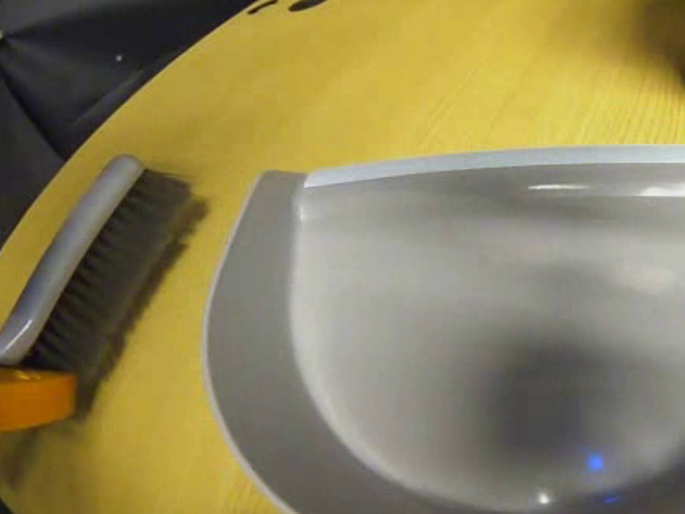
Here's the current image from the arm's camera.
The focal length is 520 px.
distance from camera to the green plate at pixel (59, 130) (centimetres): No green plate visible
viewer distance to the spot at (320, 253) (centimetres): 20.7
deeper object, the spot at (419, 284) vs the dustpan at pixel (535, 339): spot at (419, 284)
